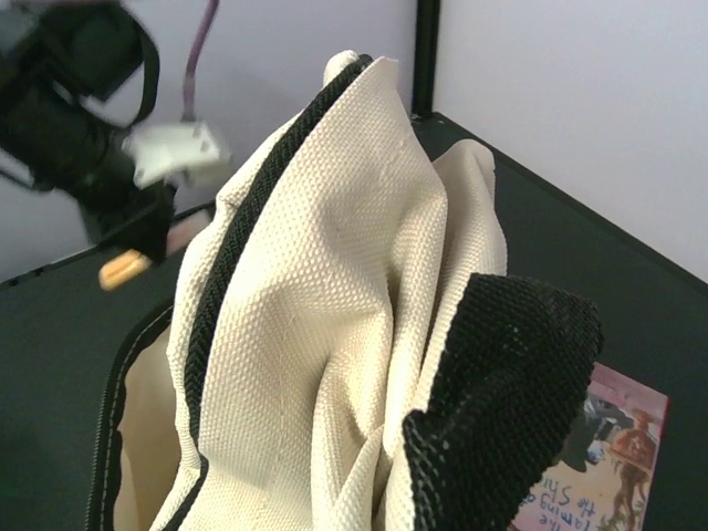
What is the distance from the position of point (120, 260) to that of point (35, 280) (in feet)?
0.64

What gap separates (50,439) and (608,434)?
0.51m

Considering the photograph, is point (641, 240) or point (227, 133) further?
point (227, 133)

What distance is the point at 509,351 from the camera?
0.07 meters

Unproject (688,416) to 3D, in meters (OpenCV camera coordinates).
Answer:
(0.312, 0.141, 0.428)

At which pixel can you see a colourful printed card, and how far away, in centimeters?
(610, 465), 39.7 centimeters

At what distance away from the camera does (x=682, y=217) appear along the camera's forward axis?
1.777ft

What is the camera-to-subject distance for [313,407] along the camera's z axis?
91 millimetres

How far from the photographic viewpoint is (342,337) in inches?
3.48

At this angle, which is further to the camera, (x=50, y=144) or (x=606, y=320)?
(x=606, y=320)

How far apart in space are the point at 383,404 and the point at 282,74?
68.0cm

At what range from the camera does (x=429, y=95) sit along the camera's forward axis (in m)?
0.84

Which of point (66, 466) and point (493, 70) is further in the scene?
point (493, 70)

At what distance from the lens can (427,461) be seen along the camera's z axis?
66mm

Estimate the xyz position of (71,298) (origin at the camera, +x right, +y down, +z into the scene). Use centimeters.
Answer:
(-32.4, 3.8, 56.2)

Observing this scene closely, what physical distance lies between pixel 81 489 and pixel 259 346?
43.2 centimetres

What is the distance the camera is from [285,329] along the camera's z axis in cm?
8.3

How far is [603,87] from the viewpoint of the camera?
0.56 metres
